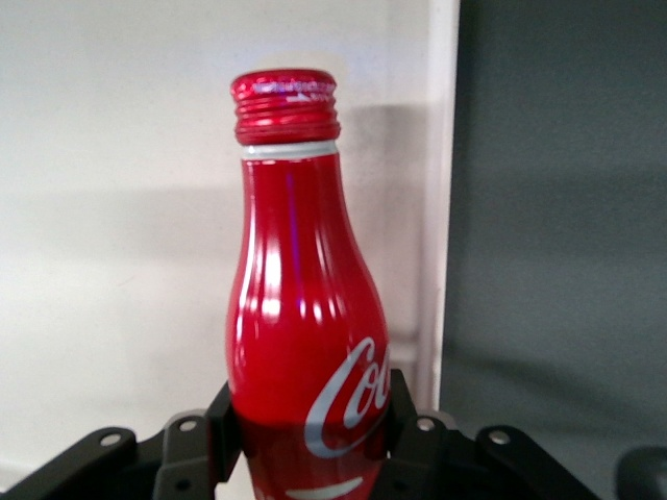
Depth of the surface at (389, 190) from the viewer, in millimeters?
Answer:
157
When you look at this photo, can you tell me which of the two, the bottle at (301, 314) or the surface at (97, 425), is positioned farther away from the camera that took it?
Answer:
surface at (97, 425)
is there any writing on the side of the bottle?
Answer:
yes, there's some pale lettering on it.
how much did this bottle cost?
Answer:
i can't tell the price from a photo.
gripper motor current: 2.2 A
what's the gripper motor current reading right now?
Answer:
2.2 A
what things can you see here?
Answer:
a red bottle and black gripper fingers
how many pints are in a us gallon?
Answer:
8 pints
